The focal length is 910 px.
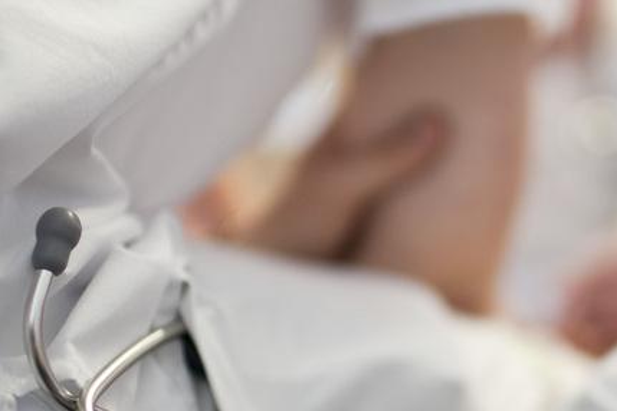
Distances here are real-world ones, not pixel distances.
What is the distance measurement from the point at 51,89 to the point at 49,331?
0.10 meters

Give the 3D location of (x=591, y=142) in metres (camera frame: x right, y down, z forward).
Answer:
(0.57, -0.13, 1.81)

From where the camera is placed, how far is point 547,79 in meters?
1.83

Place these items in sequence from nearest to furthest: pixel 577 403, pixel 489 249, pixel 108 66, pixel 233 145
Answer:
pixel 108 66 < pixel 577 403 < pixel 233 145 < pixel 489 249

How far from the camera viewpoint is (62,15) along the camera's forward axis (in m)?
0.37

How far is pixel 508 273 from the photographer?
1.61m

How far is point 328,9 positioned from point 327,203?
140 mm

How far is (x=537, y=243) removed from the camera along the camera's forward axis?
5.71 ft

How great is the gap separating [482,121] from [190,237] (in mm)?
226

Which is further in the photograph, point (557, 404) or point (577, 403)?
point (557, 404)

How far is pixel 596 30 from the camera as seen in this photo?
6.11 feet

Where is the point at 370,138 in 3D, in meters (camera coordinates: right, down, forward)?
(0.05, -0.05, 0.69)

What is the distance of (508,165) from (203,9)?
30cm

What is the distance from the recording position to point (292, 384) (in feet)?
1.41

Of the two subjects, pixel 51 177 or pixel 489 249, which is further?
pixel 489 249

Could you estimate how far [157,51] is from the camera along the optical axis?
0.41 meters

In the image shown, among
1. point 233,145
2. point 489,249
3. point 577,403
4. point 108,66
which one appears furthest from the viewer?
point 489,249

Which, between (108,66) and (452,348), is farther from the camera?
(452,348)

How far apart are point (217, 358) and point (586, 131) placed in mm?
1537

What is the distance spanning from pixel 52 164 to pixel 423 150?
13.0 inches

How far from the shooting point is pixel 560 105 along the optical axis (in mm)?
1815

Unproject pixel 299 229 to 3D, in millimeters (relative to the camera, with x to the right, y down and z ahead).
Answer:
(-5, 19, 723)

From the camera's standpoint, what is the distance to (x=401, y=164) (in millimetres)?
673
